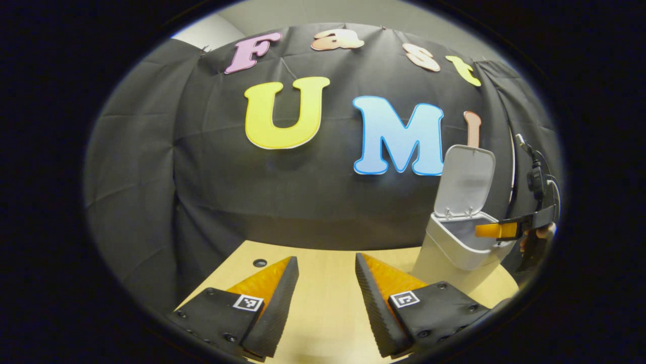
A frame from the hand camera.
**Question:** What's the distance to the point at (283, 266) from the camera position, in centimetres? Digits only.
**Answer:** 12.0

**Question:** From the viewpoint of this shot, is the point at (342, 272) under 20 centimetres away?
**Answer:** No.

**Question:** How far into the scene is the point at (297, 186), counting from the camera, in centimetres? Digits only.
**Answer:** 59.0

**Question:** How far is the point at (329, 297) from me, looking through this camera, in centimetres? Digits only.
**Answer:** 39.2

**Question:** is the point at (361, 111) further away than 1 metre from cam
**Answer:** No.

